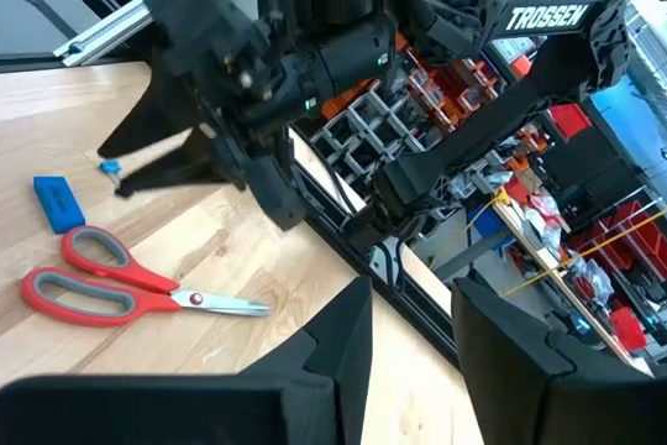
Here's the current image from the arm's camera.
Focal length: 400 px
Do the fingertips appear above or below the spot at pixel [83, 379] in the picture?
above

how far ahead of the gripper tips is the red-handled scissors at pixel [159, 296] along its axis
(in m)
0.185

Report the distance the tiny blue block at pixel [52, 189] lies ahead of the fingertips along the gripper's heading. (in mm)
197

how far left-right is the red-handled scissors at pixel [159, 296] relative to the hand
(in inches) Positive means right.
-7.2

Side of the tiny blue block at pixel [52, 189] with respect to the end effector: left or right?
left

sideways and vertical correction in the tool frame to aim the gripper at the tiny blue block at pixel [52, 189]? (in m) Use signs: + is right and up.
(-0.257, -0.026)

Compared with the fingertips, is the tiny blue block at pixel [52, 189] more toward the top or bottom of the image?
top

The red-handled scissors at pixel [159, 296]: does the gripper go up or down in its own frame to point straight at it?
down

